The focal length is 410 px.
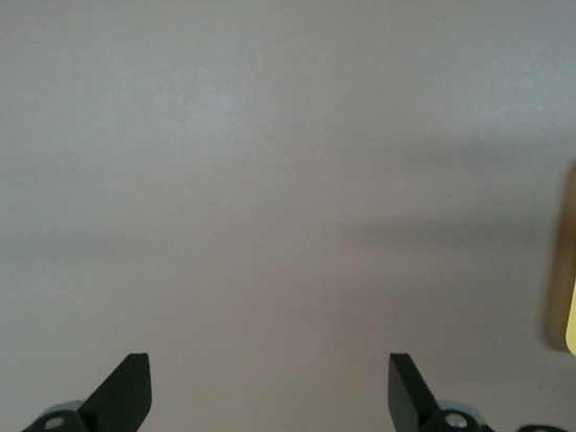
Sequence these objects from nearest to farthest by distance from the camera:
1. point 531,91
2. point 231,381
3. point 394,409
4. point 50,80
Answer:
1. point 394,409
2. point 531,91
3. point 50,80
4. point 231,381

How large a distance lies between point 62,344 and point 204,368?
214 millimetres

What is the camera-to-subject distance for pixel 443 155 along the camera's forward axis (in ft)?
1.589

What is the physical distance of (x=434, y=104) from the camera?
0.474 m

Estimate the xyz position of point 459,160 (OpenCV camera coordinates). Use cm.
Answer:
(20.6, -6.7, 48.4)

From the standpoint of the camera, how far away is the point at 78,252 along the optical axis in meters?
0.558

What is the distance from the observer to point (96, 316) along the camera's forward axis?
0.575 meters

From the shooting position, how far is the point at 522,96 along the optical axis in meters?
0.463

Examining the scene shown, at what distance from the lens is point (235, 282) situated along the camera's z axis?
54.3 cm

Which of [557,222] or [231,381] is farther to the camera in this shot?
[231,381]

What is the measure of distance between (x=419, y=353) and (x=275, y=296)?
20.9 centimetres

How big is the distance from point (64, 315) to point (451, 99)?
23.34 inches

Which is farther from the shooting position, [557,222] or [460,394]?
[460,394]

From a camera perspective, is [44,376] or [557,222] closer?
[557,222]

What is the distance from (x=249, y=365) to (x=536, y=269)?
401 millimetres

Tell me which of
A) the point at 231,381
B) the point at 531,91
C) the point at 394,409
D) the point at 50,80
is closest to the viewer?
the point at 394,409

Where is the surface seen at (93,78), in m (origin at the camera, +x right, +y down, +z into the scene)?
(-0.241, -0.170, 0.509)

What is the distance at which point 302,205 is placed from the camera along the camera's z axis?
51.3cm

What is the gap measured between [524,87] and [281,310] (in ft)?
1.316

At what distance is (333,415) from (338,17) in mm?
523

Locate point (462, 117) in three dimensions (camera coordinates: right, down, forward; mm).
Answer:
(206, -116, 474)

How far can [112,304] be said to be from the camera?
0.569 m

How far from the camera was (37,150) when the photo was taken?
1.753ft
